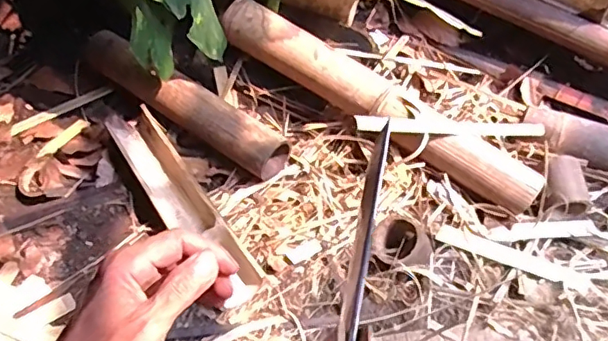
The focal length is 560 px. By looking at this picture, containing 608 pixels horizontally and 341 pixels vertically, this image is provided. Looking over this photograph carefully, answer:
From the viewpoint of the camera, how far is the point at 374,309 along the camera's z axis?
77.1 cm

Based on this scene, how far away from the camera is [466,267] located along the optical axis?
2.629 feet

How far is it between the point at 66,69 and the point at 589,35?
0.939 meters

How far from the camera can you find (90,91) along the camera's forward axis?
3.368 ft

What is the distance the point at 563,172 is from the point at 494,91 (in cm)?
24.5

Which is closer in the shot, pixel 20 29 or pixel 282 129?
pixel 282 129

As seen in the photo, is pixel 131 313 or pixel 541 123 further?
pixel 541 123

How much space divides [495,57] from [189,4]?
1.946 feet

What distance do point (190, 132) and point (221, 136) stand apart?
0.248 ft

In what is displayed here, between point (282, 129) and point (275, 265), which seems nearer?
point (275, 265)

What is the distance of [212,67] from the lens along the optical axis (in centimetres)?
95.2

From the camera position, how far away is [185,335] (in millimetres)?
731

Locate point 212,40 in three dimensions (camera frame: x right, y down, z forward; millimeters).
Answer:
(-144, -206, 877)

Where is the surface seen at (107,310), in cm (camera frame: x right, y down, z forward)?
(-11.6, 8.3, 32.8)

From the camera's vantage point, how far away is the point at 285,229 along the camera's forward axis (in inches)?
32.80

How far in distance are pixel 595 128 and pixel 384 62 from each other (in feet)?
1.235

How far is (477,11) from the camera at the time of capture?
1.059 meters

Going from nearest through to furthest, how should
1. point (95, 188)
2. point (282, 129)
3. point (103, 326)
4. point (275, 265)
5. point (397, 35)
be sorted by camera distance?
1. point (103, 326)
2. point (275, 265)
3. point (95, 188)
4. point (282, 129)
5. point (397, 35)

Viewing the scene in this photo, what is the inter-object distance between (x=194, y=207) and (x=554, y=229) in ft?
1.773

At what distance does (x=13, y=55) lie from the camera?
1.140m

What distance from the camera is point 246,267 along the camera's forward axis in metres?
0.759

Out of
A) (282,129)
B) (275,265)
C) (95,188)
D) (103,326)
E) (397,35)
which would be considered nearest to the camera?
(103,326)

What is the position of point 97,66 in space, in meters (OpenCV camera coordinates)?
(-0.382, -0.192, 1.027)
